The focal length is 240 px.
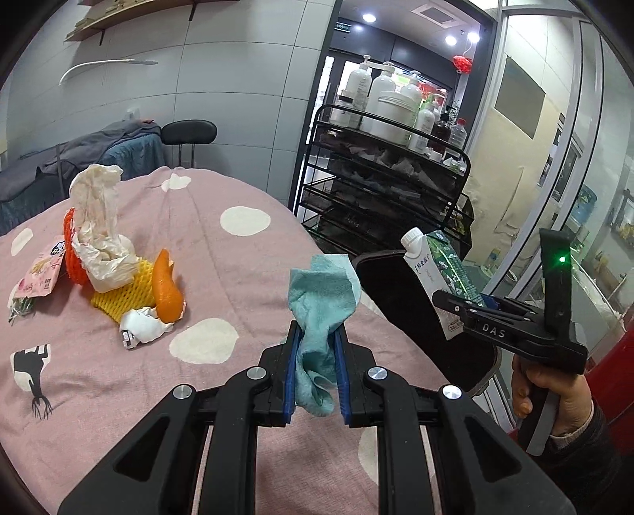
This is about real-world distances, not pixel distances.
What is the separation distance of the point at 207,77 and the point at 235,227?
3.888 feet

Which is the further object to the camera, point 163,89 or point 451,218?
point 163,89

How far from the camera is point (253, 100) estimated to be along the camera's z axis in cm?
100.1

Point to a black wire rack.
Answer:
[380,190]

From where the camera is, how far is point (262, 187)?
4.336ft

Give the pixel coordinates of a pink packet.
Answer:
(40, 269)

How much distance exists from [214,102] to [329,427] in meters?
1.39

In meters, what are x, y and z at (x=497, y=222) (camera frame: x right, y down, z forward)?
(1.476, -0.356, 1.591)

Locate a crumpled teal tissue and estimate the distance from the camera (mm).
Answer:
(323,300), 112 mm

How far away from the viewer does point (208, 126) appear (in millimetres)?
965

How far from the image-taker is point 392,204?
71.1cm

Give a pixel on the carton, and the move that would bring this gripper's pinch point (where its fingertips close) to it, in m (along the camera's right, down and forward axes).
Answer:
(440, 277), offset (0.130, -0.022, 0.104)

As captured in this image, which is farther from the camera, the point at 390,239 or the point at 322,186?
the point at 322,186

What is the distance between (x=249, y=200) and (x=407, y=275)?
0.35 metres

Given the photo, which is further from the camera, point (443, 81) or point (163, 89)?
point (443, 81)

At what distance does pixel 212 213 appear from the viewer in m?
0.31

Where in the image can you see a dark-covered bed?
[79,155]

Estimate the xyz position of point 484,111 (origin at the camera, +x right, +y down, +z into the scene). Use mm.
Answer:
(1044, -971, 1025)

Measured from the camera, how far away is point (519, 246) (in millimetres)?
879

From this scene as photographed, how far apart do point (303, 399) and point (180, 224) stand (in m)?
0.29

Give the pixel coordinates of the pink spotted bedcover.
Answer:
(197, 246)

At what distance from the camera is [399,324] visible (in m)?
0.54

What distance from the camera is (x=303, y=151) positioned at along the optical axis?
1.22m
